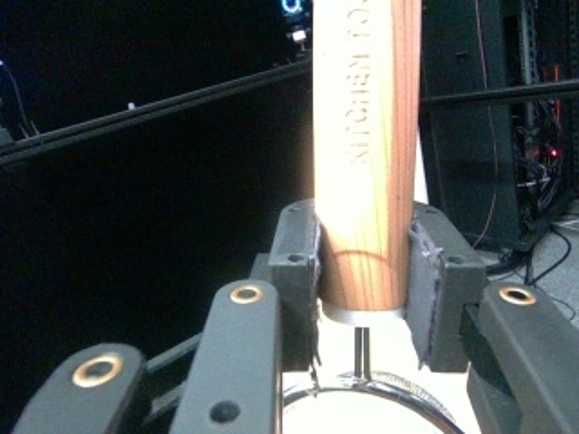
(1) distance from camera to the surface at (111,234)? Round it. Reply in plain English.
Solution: 112 centimetres or so.
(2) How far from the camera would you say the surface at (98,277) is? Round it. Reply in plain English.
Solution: Approximately 111 centimetres.
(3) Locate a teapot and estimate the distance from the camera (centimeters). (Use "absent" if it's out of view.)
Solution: absent
